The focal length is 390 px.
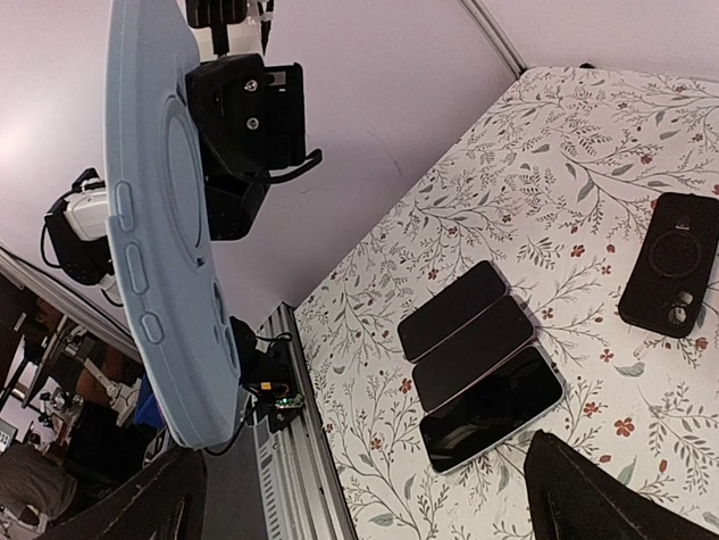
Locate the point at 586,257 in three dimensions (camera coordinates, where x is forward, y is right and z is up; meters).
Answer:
(0.359, 0.239, 0.013)

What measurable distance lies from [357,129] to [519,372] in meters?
0.55

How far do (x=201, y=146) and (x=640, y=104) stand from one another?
0.54m

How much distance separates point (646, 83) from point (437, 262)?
1.382ft

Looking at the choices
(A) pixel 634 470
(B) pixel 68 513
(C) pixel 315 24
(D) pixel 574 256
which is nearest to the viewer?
(A) pixel 634 470

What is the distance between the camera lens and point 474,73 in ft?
2.37

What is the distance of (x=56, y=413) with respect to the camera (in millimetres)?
2606

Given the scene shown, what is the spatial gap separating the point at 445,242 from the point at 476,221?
2.15 inches

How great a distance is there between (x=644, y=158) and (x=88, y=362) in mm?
1223

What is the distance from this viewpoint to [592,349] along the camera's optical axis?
0.989ft

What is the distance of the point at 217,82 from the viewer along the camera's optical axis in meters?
0.15

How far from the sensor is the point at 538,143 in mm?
519

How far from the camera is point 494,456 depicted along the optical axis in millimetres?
310

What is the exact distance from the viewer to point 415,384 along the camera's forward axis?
0.43 meters

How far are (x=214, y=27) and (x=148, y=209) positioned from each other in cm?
16.7

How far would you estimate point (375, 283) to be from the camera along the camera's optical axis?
2.029 ft

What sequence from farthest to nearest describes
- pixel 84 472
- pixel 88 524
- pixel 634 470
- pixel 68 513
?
pixel 84 472
pixel 68 513
pixel 634 470
pixel 88 524

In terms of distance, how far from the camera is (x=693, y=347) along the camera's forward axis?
228mm

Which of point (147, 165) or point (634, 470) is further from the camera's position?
point (634, 470)

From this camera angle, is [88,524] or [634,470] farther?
[634,470]

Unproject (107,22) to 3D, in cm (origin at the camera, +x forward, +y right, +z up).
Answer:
(48.6, -44.7, 43.7)

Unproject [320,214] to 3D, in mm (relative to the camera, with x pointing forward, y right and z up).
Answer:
(770, -78, 112)

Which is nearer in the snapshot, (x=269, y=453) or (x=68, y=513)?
(x=269, y=453)
